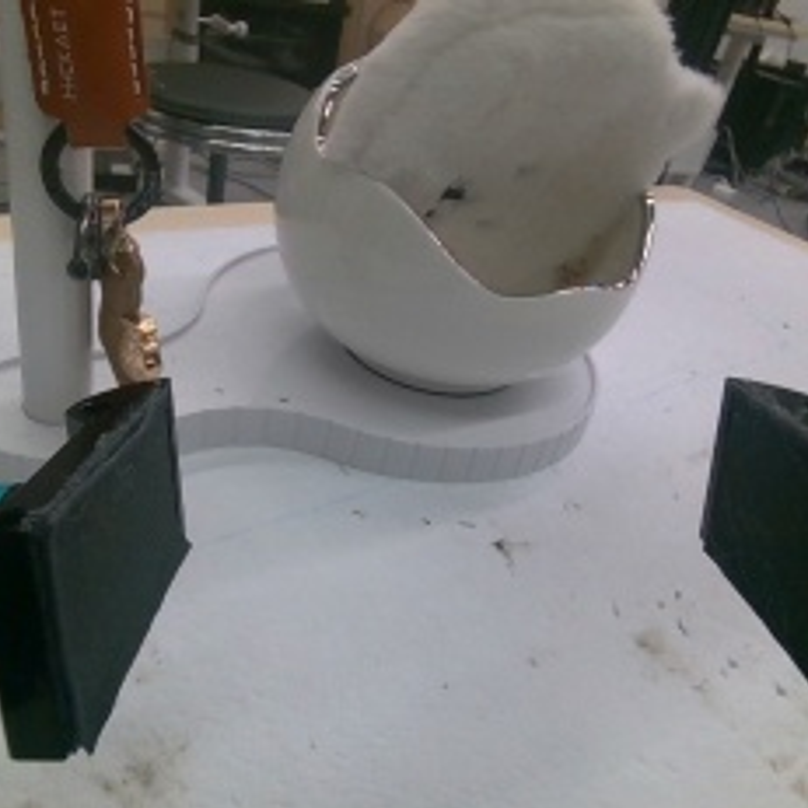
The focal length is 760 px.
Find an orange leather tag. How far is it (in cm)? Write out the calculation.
Pixel: (92, 85)
Edges: (34, 78), (145, 64)
Apparent size = √((145 - 34)² + (78 - 64)²) = 112 px
True size ≈ 2.5 cm
Distance = focal length × true size / apparent size = 760 × 2.5 / 112 = 17.0 cm
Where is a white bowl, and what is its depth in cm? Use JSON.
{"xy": [456, 341], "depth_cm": 25.0}
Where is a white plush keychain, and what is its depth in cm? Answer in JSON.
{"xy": [522, 106], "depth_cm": 23.2}
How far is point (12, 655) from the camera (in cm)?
7.0
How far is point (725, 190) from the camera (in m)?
3.447
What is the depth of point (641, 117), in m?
0.248
